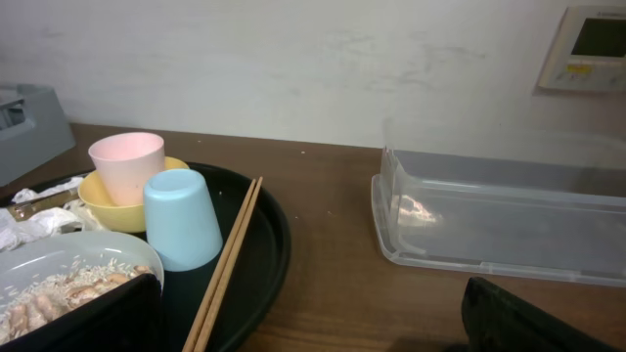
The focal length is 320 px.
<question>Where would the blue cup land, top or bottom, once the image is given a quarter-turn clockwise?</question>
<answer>top</answer>
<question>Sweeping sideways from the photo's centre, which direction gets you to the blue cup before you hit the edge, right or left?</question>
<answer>left</answer>
